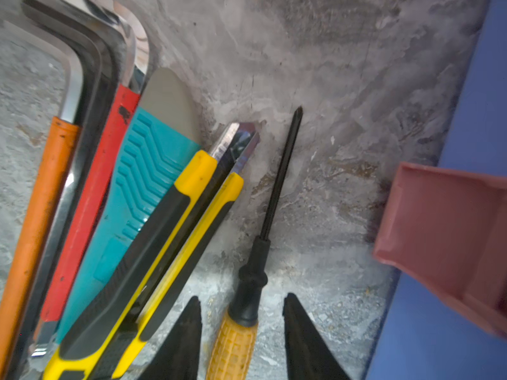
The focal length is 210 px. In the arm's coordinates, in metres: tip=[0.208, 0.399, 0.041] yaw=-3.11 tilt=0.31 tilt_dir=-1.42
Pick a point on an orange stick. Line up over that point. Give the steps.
Orange stick: pixel (32, 230)
Where the gripper would land: (237, 281)
Error right in the picture: about -0.105 m
Error up in the picture: about 0.026 m
Picture right, in the arm's axes = (cos(yaw), sin(yaw)) = (cos(-3.11), sin(-3.11)) = (-1.000, -0.032)
Picture up, in the arm's axes = (-sin(yaw), cos(yaw)) = (0.032, -1.000)
Move = error right * picture right + error up * picture up = -0.105 * (-1.000, -0.032) + 0.026 * (0.032, -1.000) = (0.106, -0.023) m
Target = tip + move = (0.208, 0.399) + (0.106, -0.023) = (0.314, 0.376) m
Length of the move = sqrt(0.106^2 + (-0.023)^2) = 0.108 m
Already lined up (within 0.02 m)? 0.108 >= 0.02, so no
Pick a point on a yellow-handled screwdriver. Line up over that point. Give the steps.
Yellow-handled screwdriver: pixel (232, 345)
Where the gripper would land: (237, 281)
Error right in the picture: about -0.002 m
Error up in the picture: about -0.029 m
Picture right, in the arm's axes = (cos(yaw), sin(yaw)) = (cos(-3.11), sin(-3.11)) = (-1.000, -0.032)
Picture up, in the arm's axes = (-sin(yaw), cos(yaw)) = (0.032, -1.000)
Move = error right * picture right + error up * picture up = -0.002 * (-1.000, -0.032) + (-0.029) * (0.032, -1.000) = (0.001, 0.029) m
Target = tip + move = (0.208, 0.399) + (0.001, 0.029) = (0.209, 0.428) m
Length of the move = sqrt(0.001^2 + 0.029^2) = 0.029 m
Already lined up (within 0.02 m)? 0.029 >= 0.02, so no
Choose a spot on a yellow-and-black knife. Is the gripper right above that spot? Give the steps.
Yellow-and-black knife: pixel (160, 237)
Where the gripper would land: (237, 281)
Error right in the picture: about -0.031 m
Error up in the picture: about 0.032 m
Picture right, in the arm's axes = (cos(yaw), sin(yaw)) = (cos(-3.11), sin(-3.11)) = (-1.000, -0.032)
Picture up, in the arm's axes = (-sin(yaw), cos(yaw)) = (0.032, -1.000)
Move = error right * picture right + error up * picture up = -0.031 * (-1.000, -0.032) + 0.032 * (0.032, -1.000) = (0.032, -0.031) m
Target = tip + move = (0.208, 0.399) + (0.032, -0.031) = (0.240, 0.368) m
Length of the move = sqrt(0.032^2 + (-0.031)^2) = 0.045 m
Lined up (within 0.02 m)? 0.045 >= 0.02, so no
